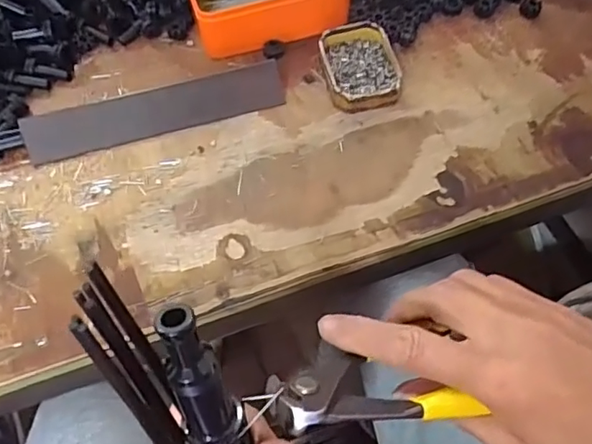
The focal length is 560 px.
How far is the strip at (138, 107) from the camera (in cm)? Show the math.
Edge pixels: (24, 143), (282, 81)
Actual span ≈ 22.6 cm
Span in pixels = √((282 - 24)² + (143 - 81)²) = 265 px
Distance = focal length × actual span / span in pixels = 560 × 22.6 / 265 = 47.8 cm
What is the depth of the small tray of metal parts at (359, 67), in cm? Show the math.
Edge pixels: (350, 23), (373, 108)
Actual span ≈ 7.8 cm
Span in pixels = √((373 - 350)² + (108 - 23)²) = 88 px
Distance = focal length × actual span / span in pixels = 560 × 7.8 / 88 = 49.6 cm
